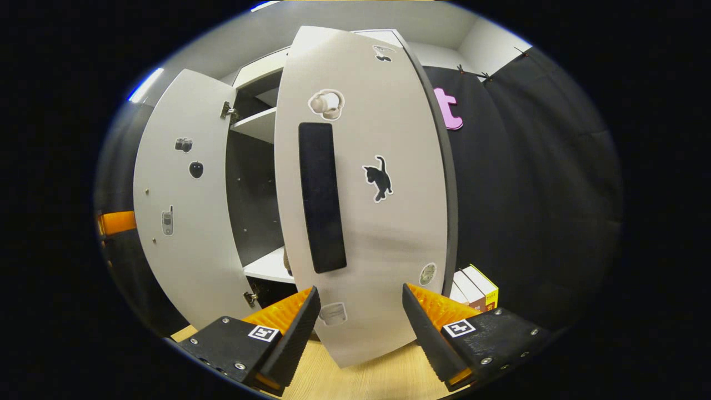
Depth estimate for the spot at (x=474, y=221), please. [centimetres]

65.5

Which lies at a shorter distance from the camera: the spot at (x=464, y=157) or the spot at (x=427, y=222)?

spot at (x=427, y=222)

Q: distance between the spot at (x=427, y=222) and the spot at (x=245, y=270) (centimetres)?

47.4

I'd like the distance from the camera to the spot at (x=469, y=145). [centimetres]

66.6

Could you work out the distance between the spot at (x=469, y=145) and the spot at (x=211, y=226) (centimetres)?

100.7

